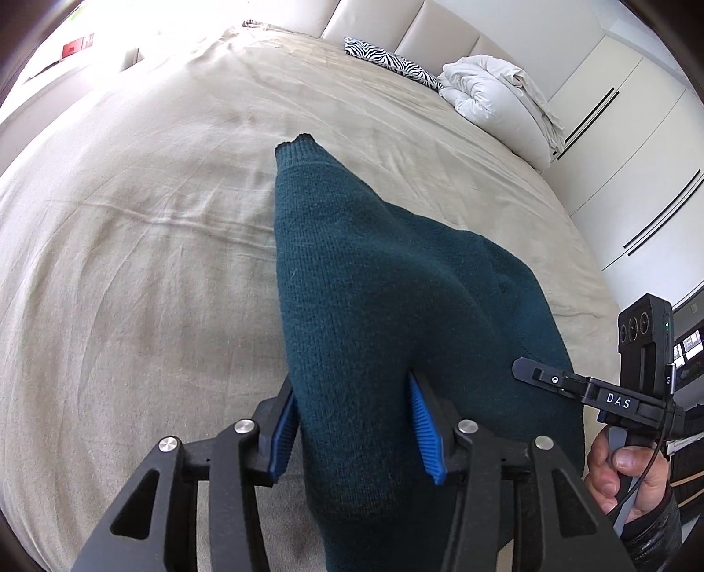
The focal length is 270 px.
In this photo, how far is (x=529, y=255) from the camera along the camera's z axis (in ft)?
1.11

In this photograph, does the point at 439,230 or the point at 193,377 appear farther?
the point at 439,230

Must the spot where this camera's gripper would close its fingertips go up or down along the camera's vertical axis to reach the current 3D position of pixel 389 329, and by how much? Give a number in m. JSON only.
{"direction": "up", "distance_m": 0.025}

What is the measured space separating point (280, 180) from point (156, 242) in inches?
3.05

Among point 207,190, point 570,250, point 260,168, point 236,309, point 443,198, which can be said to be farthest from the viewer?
point 570,250

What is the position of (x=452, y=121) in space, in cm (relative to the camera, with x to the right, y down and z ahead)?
(32.0, -59.2, 68.4)

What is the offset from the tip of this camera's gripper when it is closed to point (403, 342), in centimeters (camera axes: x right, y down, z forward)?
(2.0, -1.9, -2.5)

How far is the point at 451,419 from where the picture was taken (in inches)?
3.04

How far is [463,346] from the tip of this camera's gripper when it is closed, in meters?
0.06

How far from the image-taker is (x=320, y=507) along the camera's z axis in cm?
7.5

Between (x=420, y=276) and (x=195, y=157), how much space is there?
181mm

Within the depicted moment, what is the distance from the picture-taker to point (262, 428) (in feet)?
0.24

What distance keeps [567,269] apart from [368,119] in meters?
0.49

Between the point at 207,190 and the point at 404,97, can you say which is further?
the point at 404,97

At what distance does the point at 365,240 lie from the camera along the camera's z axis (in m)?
0.12

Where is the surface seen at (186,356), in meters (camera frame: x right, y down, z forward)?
(-0.072, 0.023, 0.098)

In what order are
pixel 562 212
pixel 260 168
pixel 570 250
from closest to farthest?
1. pixel 260 168
2. pixel 570 250
3. pixel 562 212

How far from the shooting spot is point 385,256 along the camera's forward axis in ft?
0.38

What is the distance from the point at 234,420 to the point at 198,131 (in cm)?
23.1

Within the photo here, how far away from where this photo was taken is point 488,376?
13.9 cm

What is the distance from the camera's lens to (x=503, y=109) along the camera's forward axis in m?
0.76

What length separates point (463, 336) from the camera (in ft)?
0.44

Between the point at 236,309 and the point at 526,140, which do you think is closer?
the point at 236,309

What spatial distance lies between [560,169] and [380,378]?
2.17 meters

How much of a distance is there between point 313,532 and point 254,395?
0.07 meters

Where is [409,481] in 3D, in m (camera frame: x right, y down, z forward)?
(0.021, 0.066, 0.084)

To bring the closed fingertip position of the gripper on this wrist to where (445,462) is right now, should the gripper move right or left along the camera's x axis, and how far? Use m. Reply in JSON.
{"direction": "right", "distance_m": 0.026}
